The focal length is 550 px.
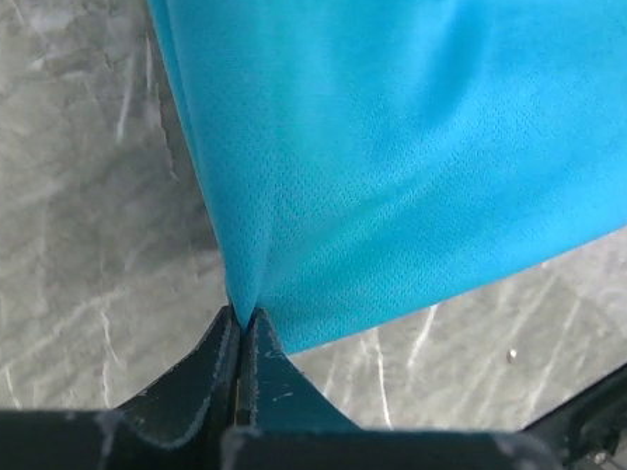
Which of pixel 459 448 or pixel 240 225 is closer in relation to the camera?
pixel 459 448

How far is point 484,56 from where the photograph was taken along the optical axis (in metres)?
0.187

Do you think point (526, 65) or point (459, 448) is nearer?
point (459, 448)

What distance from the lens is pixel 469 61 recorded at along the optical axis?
18.4cm

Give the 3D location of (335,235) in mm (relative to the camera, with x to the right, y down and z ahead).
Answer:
(6, 0, 165)

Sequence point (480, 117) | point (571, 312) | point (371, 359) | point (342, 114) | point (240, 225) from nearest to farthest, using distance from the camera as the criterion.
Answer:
point (240, 225), point (342, 114), point (480, 117), point (371, 359), point (571, 312)

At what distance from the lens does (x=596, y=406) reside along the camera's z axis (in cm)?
40.0

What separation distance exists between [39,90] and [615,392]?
42.5 centimetres

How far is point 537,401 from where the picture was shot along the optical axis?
0.364 meters

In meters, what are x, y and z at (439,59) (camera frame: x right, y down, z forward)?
(0.040, -0.055, 0.179)

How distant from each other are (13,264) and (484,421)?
28.5cm

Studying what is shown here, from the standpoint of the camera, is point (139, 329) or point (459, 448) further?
point (139, 329)

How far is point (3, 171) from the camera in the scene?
14.4cm

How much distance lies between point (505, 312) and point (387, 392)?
0.082 meters

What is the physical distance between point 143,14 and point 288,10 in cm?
4.0

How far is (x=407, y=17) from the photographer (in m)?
0.172

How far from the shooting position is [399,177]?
17.4cm

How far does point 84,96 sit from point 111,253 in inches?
1.93

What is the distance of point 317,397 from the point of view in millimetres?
87

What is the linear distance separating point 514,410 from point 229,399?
1.024 feet

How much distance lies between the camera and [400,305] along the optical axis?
17.6 centimetres

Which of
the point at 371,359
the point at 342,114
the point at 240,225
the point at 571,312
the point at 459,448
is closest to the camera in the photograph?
the point at 459,448

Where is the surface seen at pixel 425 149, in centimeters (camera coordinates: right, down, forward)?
(3.5, -2.7, 17.7)
